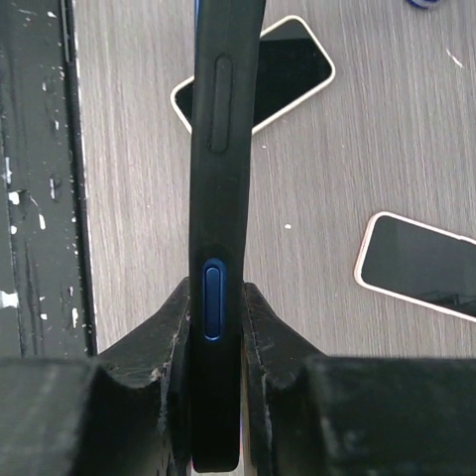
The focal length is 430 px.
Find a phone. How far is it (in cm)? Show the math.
Location: (421, 265)
Edge pixels: (422, 305), (446, 231)
Apparent size = sqrt((446 - 422)^2 + (305 - 231)^2) = 78 px
Physical size: about 7.6 cm
Distance = focal length * physical size / apparent size = 430 * 7.6 / 78 = 41.9 cm
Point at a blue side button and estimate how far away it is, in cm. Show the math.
Location: (214, 268)
Edge pixels: (213, 259), (213, 339)
Apparent size = 339 - 259 = 80 px
Physical size: about 1.9 cm
Distance = focal length * physical size / apparent size = 430 * 1.9 / 80 = 10.2 cm
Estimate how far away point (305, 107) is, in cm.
42.0
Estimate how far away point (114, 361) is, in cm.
7.7
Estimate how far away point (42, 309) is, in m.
0.402
